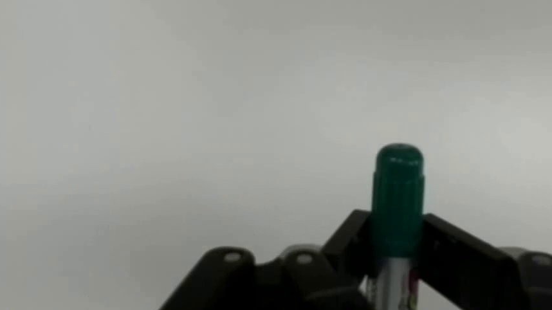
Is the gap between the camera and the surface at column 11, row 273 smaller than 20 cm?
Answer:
No
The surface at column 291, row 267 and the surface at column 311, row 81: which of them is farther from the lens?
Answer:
The surface at column 311, row 81
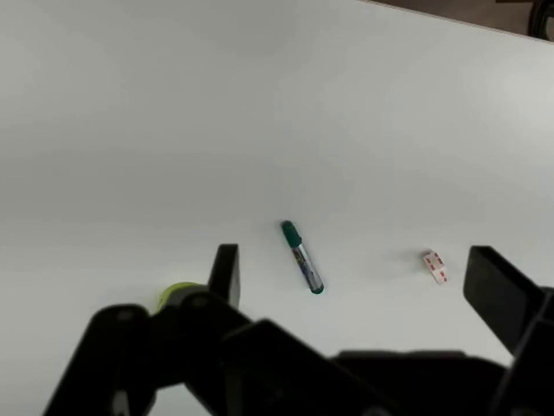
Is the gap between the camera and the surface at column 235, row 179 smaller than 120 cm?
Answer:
Yes
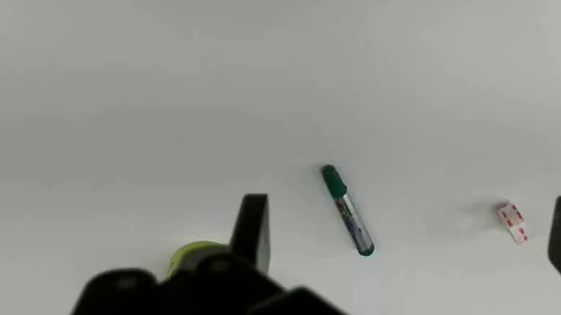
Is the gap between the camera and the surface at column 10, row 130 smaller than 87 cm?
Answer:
Yes
